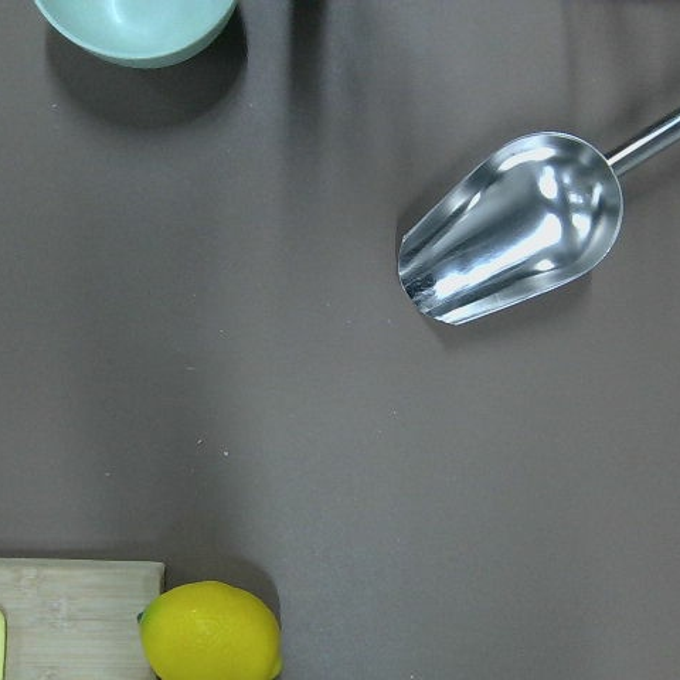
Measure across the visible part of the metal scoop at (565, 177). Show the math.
Real span ≈ 8.9 cm
Endpoints: (546, 132), (601, 258)
Span in pixels = √((601 - 546)² + (258 - 132)²) = 137 px
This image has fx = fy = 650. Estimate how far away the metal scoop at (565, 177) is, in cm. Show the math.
Depth = focal length × real span / span in pixels = 650 × 8.9 / 137 = 42.2 cm
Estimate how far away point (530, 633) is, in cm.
44.9
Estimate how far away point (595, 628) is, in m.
0.451
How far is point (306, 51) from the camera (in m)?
0.453
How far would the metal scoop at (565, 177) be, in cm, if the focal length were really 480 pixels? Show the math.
Depth = focal length × real span / span in pixels = 480 × 8.9 / 137 = 31.2 cm
